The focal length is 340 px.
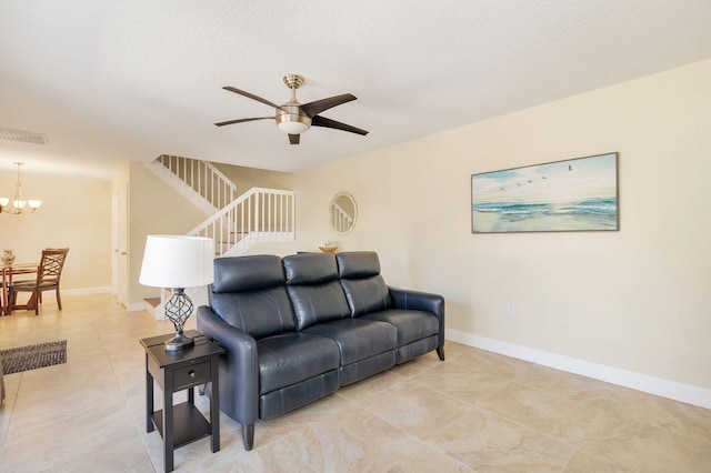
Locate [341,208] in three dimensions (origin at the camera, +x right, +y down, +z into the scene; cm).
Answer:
(-23, -46, 549)

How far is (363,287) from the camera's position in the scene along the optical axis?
3.42 m

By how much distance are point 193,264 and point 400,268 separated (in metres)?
3.05

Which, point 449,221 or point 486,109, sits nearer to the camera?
point 486,109

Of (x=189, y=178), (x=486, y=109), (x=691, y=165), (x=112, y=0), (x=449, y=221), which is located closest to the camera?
(x=112, y=0)

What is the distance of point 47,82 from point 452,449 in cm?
392

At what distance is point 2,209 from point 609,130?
861 cm

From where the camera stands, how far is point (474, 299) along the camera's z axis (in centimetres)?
373

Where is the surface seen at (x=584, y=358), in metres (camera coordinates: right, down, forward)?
(2.01, 1.07, 2.97)

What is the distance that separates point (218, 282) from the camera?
8.41 feet

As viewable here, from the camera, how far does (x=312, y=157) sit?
5.28 meters

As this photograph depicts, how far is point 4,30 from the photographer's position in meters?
2.00

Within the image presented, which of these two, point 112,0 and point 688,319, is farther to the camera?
point 688,319

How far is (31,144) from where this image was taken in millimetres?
4402

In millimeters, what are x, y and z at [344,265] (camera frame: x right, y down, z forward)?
(-106, 295, 3393)

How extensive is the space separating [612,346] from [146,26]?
4.09 metres

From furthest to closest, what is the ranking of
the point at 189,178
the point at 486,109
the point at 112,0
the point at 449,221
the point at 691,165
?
the point at 189,178 > the point at 449,221 > the point at 486,109 > the point at 691,165 > the point at 112,0

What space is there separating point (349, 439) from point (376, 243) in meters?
3.08

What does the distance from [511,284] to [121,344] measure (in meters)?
4.29

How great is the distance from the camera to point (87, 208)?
7012 millimetres

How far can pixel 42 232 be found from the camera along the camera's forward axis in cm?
652

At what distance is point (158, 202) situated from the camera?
18.6ft

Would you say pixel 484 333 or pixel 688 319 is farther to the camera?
pixel 484 333
